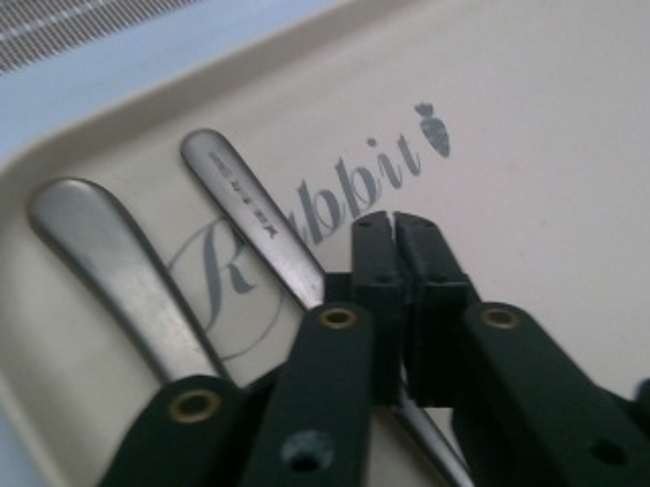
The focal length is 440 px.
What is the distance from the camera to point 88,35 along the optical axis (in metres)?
0.138

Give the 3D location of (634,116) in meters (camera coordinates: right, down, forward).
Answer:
(0.112, -0.046, 0.152)

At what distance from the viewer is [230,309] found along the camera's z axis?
0.107 meters

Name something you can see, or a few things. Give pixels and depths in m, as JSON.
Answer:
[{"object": "engraved fork handle", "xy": [248, 207], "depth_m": 0.116}]

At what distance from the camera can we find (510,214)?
0.129 meters

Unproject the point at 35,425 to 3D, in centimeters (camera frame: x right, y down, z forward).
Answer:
(-5.5, 3.4, 8.5)

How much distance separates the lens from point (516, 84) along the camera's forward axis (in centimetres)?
15.0

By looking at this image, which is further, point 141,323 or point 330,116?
point 330,116

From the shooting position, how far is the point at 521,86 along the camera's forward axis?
5.92 inches

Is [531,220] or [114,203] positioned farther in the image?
[531,220]

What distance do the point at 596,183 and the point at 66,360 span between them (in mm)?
155

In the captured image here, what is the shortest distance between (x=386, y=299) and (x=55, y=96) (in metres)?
0.113

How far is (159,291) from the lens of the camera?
101mm

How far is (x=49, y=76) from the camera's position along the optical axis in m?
0.130

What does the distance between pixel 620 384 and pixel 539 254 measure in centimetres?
4.0

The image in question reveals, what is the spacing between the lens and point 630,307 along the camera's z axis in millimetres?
122

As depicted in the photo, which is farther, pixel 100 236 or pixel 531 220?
pixel 531 220

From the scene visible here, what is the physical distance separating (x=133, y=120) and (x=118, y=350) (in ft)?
0.191
